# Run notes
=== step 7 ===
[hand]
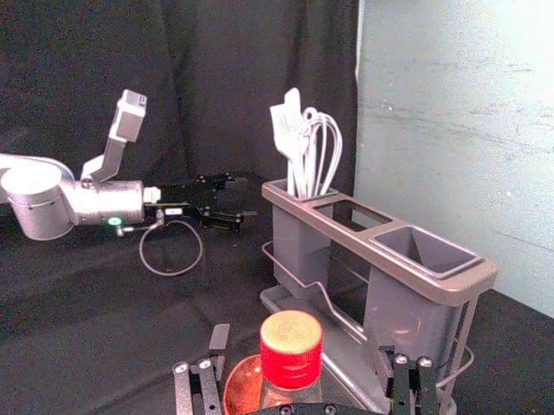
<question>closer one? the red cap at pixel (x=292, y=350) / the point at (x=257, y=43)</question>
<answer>The red cap at pixel (x=292, y=350)</answer>
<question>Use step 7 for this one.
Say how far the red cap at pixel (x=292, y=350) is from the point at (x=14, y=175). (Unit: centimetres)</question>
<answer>41.1 cm</answer>
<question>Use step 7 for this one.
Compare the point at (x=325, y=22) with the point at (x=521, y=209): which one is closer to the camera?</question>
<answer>The point at (x=521, y=209)</answer>
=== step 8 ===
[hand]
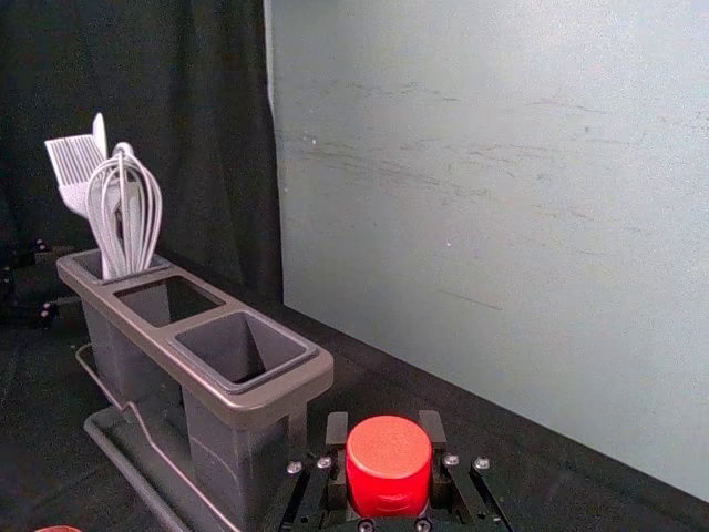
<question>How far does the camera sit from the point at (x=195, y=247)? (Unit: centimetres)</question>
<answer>97.5 cm</answer>
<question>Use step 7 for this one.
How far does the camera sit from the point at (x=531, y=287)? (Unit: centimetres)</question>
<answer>70.0 cm</answer>
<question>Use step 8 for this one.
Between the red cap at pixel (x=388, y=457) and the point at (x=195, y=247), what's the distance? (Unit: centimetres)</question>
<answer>92.5 cm</answer>
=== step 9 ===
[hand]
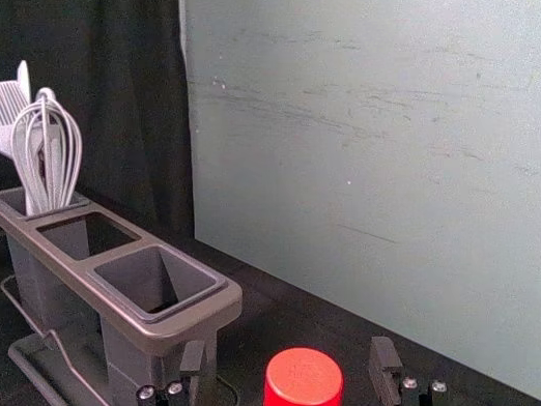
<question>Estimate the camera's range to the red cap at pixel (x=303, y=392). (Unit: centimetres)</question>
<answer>14.3 cm</answer>
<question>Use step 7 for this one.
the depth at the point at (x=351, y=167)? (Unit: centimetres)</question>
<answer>101.1 cm</answer>
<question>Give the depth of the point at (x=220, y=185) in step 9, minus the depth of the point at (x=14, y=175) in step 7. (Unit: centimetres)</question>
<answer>58.0 cm</answer>
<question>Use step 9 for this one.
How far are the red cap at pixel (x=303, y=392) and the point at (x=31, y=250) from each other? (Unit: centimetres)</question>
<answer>20.5 cm</answer>
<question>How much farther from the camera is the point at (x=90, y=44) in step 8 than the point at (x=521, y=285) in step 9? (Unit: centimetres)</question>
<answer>11.1 cm</answer>
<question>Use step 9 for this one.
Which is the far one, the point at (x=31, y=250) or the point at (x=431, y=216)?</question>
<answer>The point at (x=431, y=216)</answer>
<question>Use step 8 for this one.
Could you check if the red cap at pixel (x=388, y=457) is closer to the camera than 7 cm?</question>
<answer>No</answer>
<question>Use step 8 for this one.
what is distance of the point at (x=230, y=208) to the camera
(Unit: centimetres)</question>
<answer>97.6 cm</answer>
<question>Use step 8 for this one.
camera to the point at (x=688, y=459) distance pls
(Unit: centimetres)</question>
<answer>61.2 cm</answer>
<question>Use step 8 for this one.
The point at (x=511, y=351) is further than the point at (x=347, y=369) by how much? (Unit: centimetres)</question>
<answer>26.6 cm</answer>
